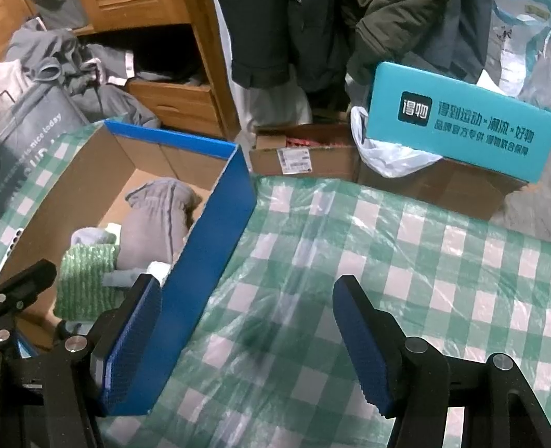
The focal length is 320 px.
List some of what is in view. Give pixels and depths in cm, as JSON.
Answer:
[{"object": "green cloth", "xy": [84, 285], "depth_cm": 31.1}, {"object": "glove", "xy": [152, 228], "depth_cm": 35.8}, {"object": "teal box", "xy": [463, 124], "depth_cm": 43.1}]

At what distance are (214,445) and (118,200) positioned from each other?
0.371 m

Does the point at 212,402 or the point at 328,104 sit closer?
the point at 212,402

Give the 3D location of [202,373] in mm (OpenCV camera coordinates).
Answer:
(-75, 164, 315)

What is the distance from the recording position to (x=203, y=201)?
426 mm

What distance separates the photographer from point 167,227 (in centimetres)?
36.2

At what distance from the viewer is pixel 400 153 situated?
0.499 m

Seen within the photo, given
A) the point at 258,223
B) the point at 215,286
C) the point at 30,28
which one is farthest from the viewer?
the point at 30,28

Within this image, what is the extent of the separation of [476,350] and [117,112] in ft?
3.389

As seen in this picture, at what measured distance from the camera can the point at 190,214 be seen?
1.371ft

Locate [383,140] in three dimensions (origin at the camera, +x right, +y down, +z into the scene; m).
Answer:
(0.184, -0.136, 0.505)

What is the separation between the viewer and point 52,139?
21.98 inches

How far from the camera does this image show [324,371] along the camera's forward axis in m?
0.303

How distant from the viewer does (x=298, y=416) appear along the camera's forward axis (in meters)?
0.280

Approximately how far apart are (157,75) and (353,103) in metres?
0.699

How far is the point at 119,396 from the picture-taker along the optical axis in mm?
69

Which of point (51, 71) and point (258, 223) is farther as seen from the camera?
point (51, 71)

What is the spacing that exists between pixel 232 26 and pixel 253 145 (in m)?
0.406
